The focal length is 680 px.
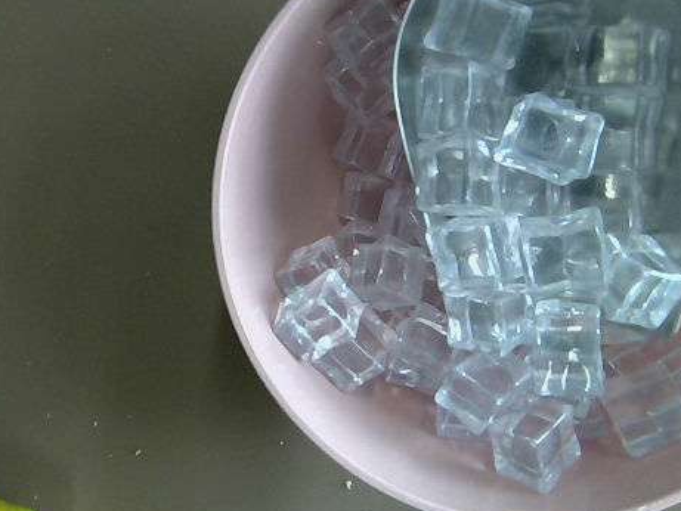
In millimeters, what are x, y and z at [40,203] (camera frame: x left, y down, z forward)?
(141, -25, 312)

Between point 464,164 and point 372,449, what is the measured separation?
101mm

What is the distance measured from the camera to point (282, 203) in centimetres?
26.5

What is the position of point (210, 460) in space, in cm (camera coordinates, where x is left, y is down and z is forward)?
(6.1, 9.6, 31.7)

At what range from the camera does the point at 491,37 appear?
0.730ft

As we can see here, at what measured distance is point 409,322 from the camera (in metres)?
0.254

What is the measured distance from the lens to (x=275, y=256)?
26.1 cm

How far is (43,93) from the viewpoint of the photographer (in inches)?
12.22

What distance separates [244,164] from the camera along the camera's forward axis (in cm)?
22.6

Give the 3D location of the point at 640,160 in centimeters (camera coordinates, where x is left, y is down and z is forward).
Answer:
(-9.6, -3.1, 22.7)

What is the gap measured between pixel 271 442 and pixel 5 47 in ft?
0.731

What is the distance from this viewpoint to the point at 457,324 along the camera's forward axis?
23.1 centimetres

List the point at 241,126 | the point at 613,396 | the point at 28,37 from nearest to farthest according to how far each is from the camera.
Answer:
the point at 241,126 → the point at 613,396 → the point at 28,37

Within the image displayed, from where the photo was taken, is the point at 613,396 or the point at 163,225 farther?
the point at 163,225

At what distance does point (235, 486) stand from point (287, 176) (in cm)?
15.1

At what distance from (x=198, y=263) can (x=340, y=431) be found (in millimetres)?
119

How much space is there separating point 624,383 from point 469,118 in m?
0.105

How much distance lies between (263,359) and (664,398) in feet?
0.443

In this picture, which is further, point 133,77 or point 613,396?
point 133,77

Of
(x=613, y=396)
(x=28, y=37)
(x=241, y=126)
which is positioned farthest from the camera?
(x=28, y=37)

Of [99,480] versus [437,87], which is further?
[99,480]

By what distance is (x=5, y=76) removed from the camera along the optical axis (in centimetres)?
31.0

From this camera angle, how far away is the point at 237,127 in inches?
8.40
